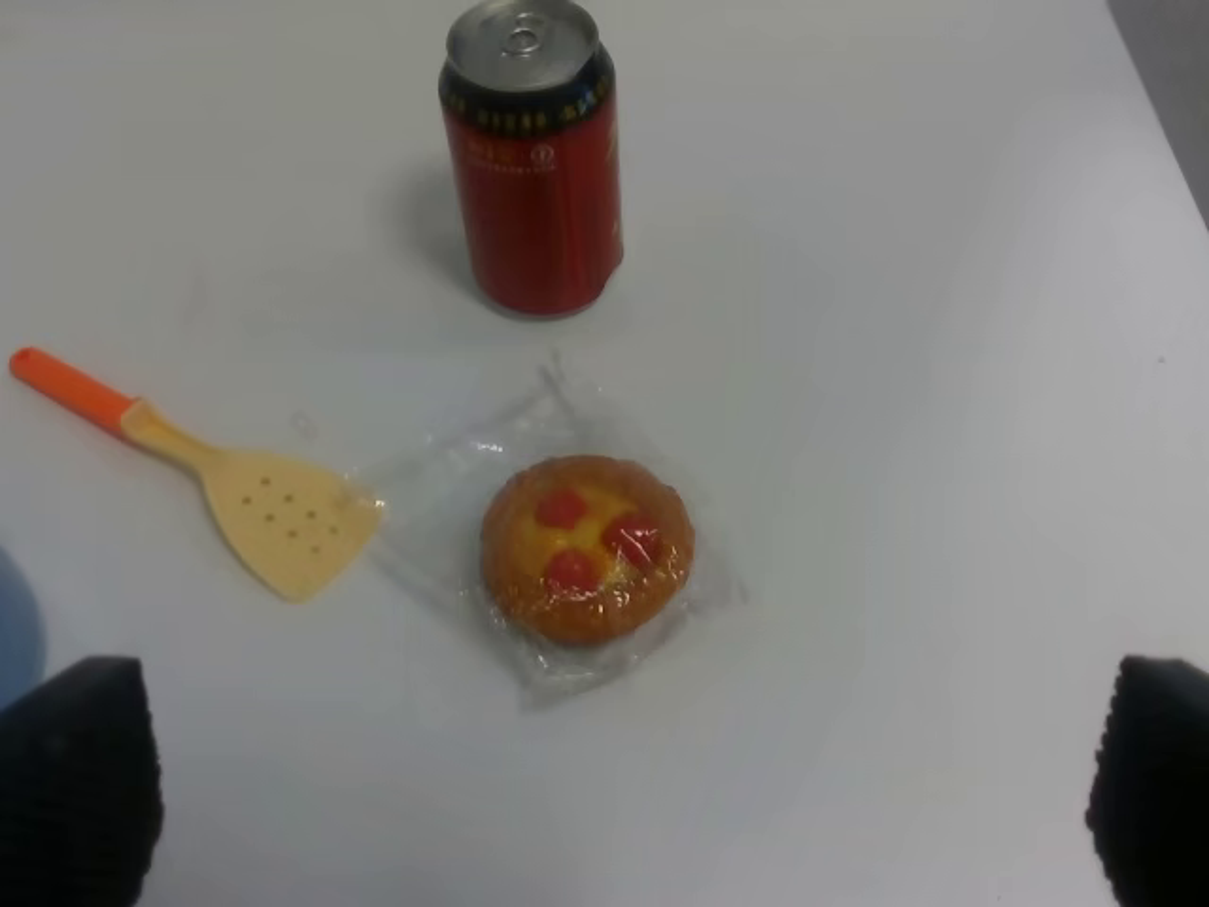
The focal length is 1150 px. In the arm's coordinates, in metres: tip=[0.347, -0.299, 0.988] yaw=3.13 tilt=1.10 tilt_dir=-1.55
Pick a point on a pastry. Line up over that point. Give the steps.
Pastry: pixel (586, 548)
Spot straight below the gripper: below the picture
Error right in the picture ≈ -0.011 m
Error up in the picture ≈ 0.172 m
Picture right, in the arm's axes = (cos(yaw), sin(yaw)) = (cos(3.13), sin(3.13)) = (-1.000, 0.012)
Picture up, in the arm's axes = (-sin(yaw), cos(yaw)) = (-0.012, -1.000)
Move = error right × picture right + error up × picture up = -0.011 × (-1.000, 0.012) + 0.172 × (-0.012, -1.000) = (0.009, -0.172) m
New position = tip + move = (0.347, -0.299) + (0.009, -0.172) = (0.356, -0.471) m
Length of the move = √(0.009² + (-0.172)²) = 0.172 m
Already lined up (within 0.02 m)? 0.172 ≥ 0.02, so no
